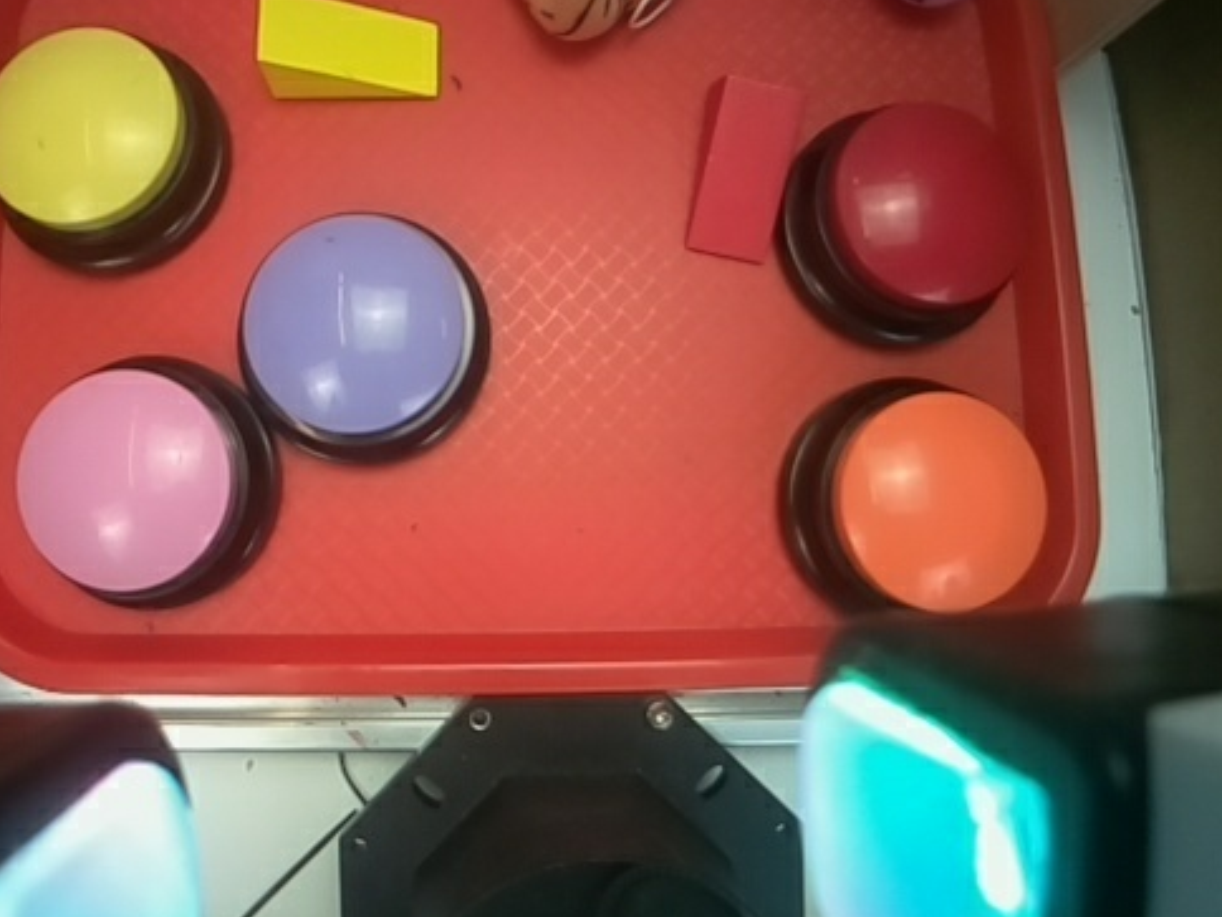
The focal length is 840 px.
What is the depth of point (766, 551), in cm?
29.3
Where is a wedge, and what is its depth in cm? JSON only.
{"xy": [349, 44], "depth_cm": 28.4}
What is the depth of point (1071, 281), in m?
0.286
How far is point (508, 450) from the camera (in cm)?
29.2
